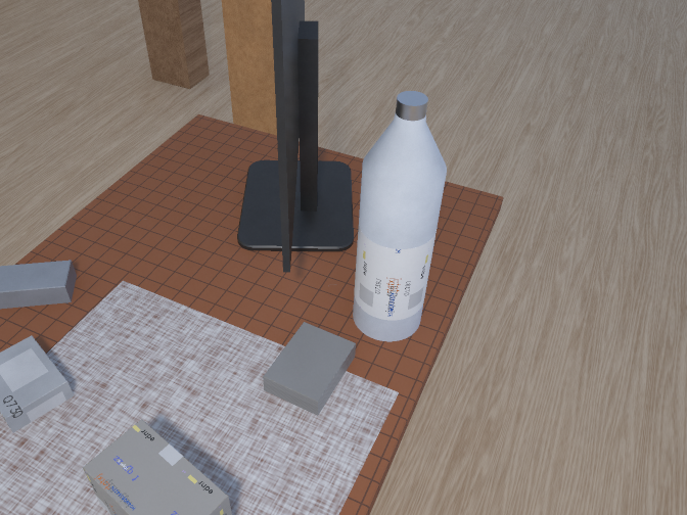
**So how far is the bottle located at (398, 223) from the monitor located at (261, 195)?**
approximately 37.8 cm

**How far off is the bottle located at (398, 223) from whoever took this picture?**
approximately 65.6 cm

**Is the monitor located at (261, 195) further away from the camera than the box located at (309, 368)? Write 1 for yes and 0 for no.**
1

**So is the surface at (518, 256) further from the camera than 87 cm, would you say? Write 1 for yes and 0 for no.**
1

